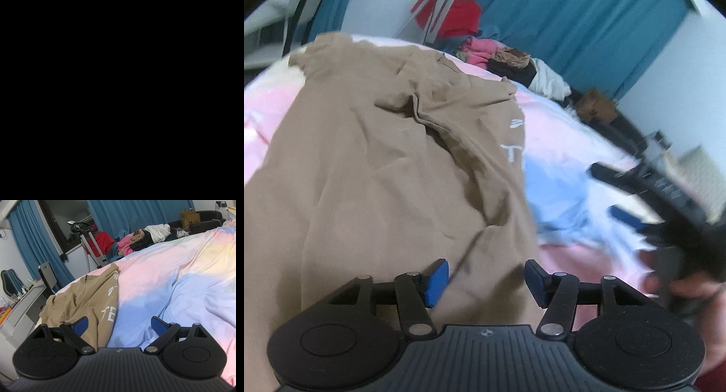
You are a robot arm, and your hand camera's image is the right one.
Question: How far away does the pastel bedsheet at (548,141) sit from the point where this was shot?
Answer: 42.1 cm

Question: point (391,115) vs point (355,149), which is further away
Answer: Point (391,115)

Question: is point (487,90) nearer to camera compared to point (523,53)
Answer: Yes

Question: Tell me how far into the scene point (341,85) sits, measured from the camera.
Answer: 22.5 cm

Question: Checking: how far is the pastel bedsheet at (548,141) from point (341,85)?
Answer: 37.7 cm

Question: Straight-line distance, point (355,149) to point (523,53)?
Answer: 125.8 cm

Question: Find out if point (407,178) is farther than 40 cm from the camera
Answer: No

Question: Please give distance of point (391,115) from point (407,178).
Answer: 10.5 cm

